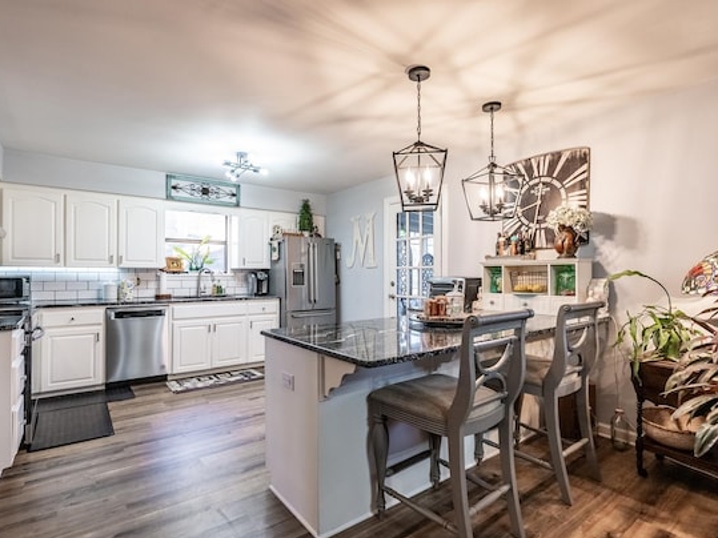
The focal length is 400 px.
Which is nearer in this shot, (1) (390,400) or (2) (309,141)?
(1) (390,400)

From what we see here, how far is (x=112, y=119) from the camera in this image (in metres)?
3.11

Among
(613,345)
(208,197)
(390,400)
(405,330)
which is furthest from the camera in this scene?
(208,197)

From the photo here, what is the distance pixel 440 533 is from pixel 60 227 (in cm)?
446

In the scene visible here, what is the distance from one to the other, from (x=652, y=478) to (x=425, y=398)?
1.71 metres

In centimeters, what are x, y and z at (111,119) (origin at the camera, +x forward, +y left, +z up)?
(311, 194, 117)

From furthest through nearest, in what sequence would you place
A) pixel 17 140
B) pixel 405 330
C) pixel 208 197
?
pixel 208 197, pixel 17 140, pixel 405 330

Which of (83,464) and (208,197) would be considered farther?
(208,197)

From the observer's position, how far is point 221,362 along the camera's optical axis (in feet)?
15.7

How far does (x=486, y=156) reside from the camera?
3934 millimetres

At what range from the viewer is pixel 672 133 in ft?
9.06

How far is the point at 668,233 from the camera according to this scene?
2.76m

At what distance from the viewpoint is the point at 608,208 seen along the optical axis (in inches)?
121

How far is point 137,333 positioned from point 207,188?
1.95 m

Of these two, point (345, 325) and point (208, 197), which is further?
point (208, 197)

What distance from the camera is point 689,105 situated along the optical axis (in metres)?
2.70

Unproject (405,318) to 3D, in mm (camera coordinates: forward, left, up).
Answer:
(2682, -308, -334)

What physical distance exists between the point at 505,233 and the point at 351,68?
2.06 meters

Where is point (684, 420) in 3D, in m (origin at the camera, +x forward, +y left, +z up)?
(2.44, -1.93, -0.90)

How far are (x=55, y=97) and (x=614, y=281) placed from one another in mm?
4190

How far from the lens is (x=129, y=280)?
470 centimetres

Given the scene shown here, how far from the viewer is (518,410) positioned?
2.60 meters

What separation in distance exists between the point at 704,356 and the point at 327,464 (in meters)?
1.58
